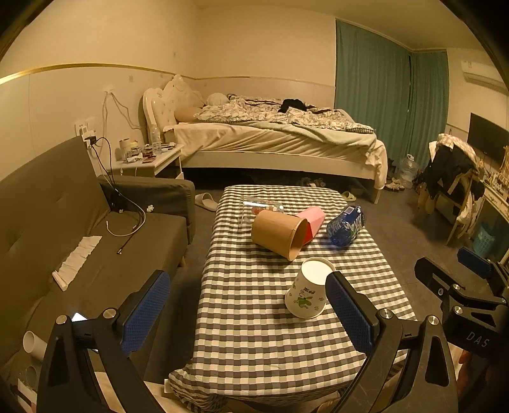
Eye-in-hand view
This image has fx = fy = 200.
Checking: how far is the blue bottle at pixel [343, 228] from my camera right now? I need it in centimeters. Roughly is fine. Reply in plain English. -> The z-distance from the camera to the blue bottle at pixel [343, 228] is 38 cm.
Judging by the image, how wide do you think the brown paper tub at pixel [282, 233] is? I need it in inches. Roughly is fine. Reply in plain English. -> From the image, the width of the brown paper tub at pixel [282, 233] is estimated at 3 in.
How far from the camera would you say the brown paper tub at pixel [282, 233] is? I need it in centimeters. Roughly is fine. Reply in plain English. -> Looking through the camera, the brown paper tub at pixel [282, 233] is about 34 cm away.
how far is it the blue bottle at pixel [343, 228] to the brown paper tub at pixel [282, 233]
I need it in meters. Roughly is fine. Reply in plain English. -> From the blue bottle at pixel [343, 228] to the brown paper tub at pixel [282, 233] it is 0.15 m.
